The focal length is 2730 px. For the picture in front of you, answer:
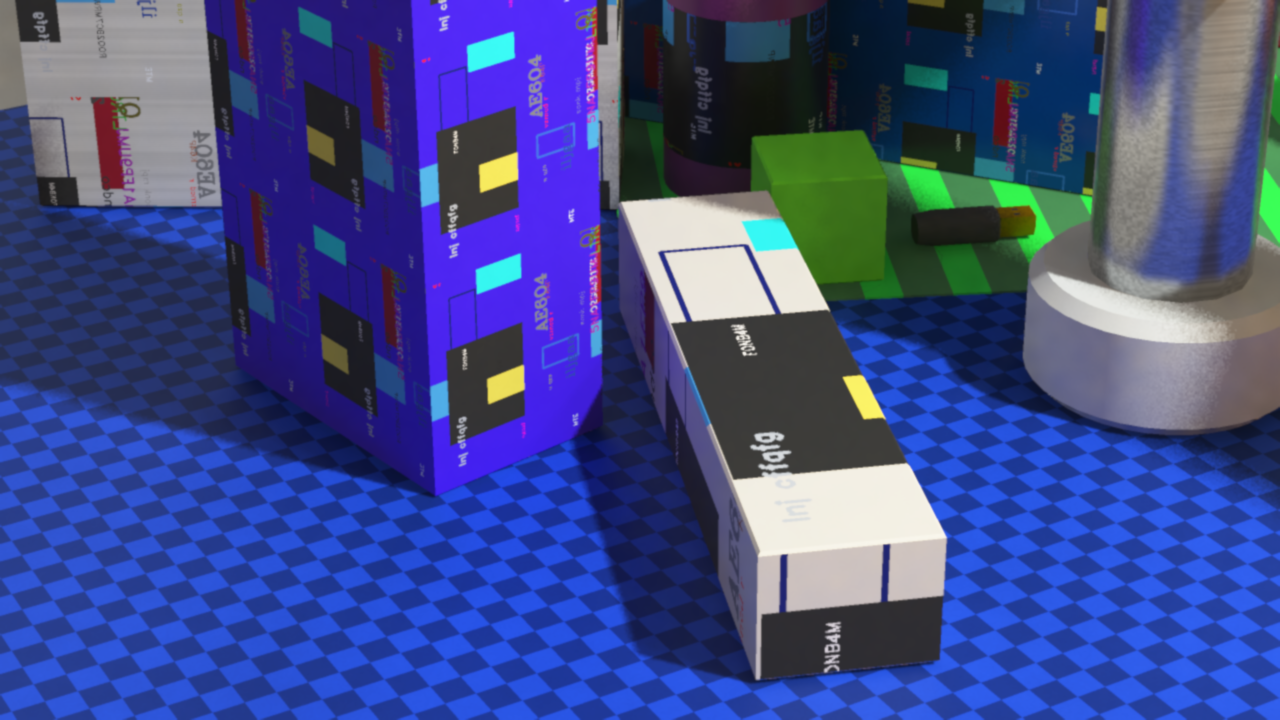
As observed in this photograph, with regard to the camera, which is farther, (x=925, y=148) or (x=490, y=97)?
(x=925, y=148)

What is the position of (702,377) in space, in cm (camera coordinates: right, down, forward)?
(1.6, 0.5, 71.2)

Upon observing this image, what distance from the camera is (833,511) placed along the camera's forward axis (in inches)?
25.70

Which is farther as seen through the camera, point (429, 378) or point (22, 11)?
point (22, 11)

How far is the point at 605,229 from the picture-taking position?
877mm

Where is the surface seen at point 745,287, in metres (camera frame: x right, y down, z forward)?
(0.029, -0.020, 0.758)

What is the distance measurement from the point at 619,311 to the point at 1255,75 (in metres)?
0.206

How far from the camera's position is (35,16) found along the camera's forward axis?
86.1 cm

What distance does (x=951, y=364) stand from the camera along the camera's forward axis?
0.795 meters

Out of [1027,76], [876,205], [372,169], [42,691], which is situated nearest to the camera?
[42,691]

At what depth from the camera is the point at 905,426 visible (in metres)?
0.764

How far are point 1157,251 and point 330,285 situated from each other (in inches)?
8.88

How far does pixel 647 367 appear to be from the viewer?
780mm

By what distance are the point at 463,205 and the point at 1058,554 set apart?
17.7 cm

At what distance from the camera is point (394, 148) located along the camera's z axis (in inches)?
27.22

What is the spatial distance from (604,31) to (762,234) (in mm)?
108

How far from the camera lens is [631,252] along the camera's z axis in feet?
2.595

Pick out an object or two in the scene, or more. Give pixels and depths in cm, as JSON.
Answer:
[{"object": "box", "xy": [779, 441], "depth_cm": 68.2}, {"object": "plug", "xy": [971, 224], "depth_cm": 85.8}]
